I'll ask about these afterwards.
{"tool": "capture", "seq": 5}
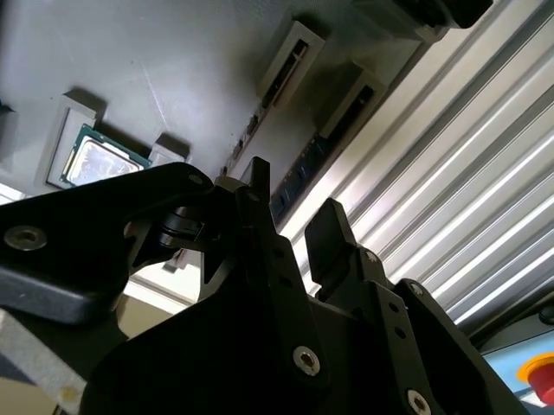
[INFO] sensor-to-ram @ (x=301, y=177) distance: 0.182 meters.
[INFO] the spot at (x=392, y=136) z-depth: 0.197 meters.
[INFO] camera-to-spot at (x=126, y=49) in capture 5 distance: 0.162 meters.
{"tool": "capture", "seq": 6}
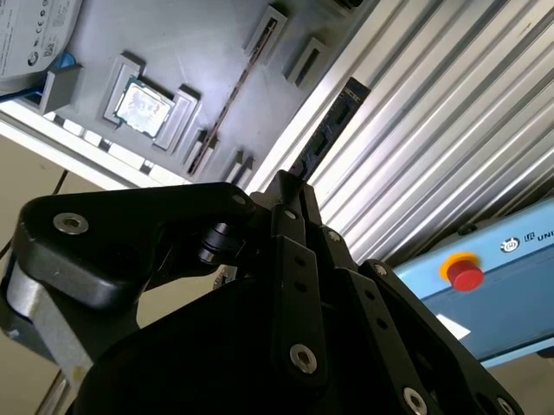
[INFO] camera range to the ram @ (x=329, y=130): 0.143 meters.
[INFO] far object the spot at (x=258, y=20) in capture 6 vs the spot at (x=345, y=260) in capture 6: The spot at (x=258, y=20) in capture 6.
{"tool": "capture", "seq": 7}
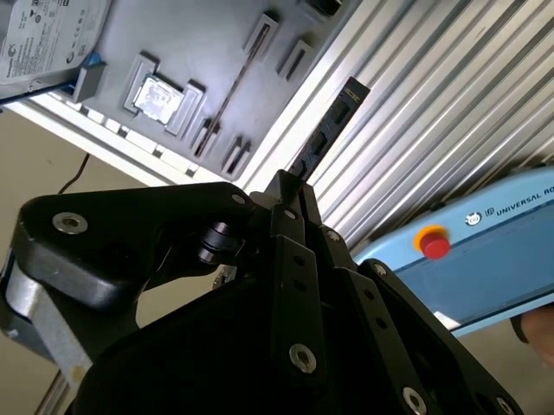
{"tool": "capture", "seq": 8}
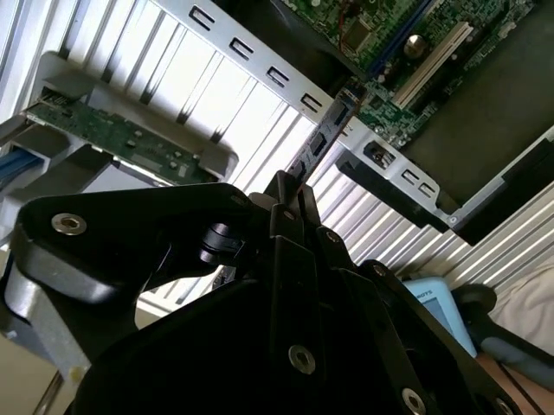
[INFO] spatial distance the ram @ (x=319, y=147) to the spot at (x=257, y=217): 0.053 meters.
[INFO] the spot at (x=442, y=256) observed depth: 0.452 meters.
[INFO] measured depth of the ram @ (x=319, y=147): 0.149 meters.
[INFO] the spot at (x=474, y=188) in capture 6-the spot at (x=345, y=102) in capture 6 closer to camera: The spot at (x=345, y=102) in capture 6.
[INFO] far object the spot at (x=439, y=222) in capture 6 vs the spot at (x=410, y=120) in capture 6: The spot at (x=439, y=222) in capture 6.
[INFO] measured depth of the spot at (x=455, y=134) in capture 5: 0.198 meters.
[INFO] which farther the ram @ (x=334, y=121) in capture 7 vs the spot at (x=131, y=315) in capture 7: The ram @ (x=334, y=121) in capture 7.
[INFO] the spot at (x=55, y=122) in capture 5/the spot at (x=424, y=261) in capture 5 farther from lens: The spot at (x=424, y=261) in capture 5.
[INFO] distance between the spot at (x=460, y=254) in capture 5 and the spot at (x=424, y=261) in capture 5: 0.025 meters.
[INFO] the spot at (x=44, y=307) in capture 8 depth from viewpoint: 0.066 meters.
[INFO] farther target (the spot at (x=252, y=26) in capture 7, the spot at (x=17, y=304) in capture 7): The spot at (x=252, y=26) in capture 7.
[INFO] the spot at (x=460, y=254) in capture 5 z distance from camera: 0.243 meters.
